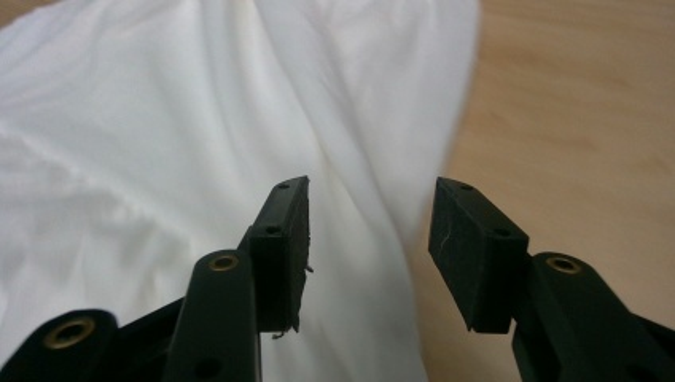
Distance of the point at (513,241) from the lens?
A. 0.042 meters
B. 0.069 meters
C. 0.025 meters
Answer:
B
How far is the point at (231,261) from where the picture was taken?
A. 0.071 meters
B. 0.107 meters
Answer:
A
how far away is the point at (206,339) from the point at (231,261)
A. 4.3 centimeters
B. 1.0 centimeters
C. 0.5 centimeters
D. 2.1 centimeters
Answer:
D
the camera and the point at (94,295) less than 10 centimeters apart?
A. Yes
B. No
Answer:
B
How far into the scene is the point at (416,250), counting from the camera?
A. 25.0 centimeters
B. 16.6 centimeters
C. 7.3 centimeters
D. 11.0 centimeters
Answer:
B
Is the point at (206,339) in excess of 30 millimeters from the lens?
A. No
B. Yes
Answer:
B
